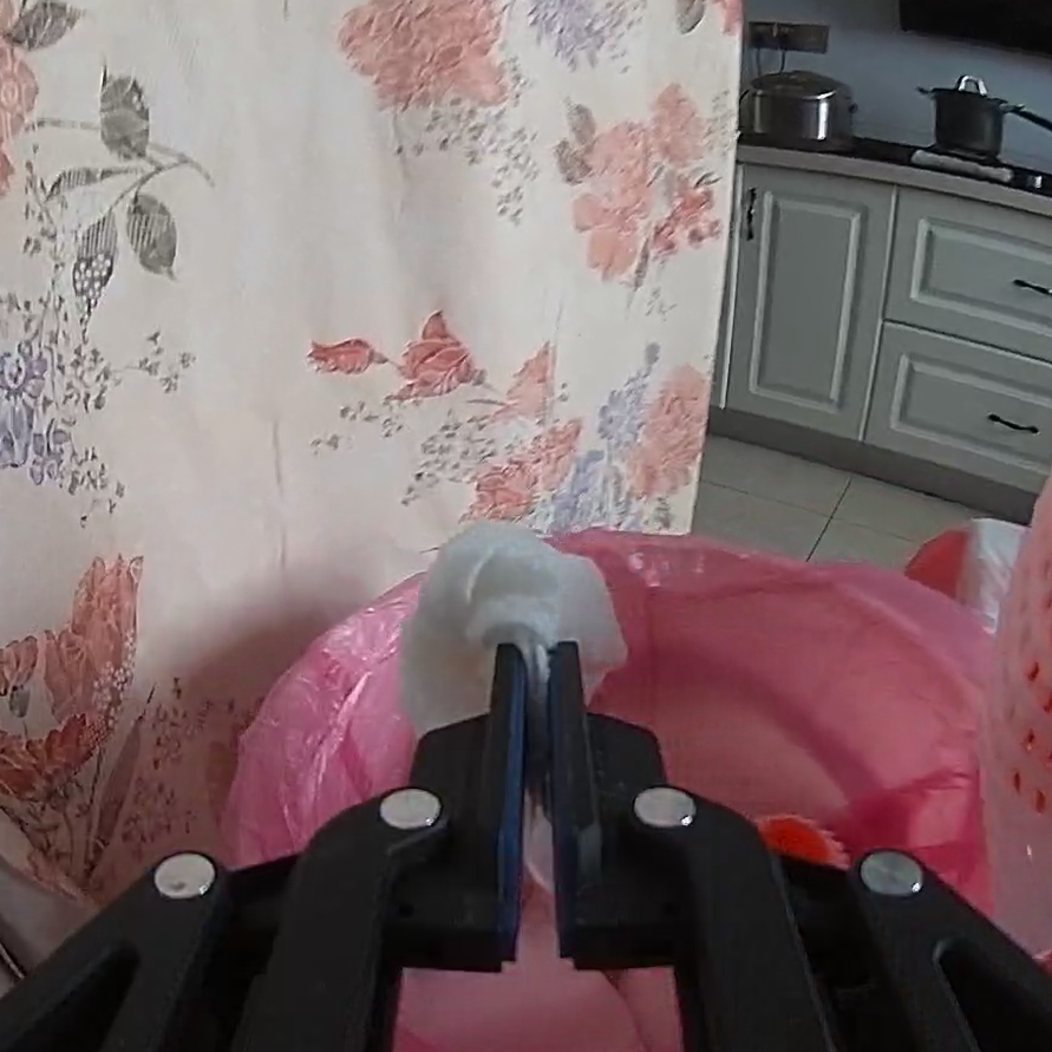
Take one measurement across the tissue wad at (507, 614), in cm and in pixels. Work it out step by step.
Physical span ~ 3.9 cm
Edge pixels: (401, 641), (607, 589)
Span in the image = sqrt((607 - 401)**2 + (641 - 589)**2) = 212 px
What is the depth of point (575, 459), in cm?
48.0
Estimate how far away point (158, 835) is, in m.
0.235
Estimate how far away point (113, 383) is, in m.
0.219
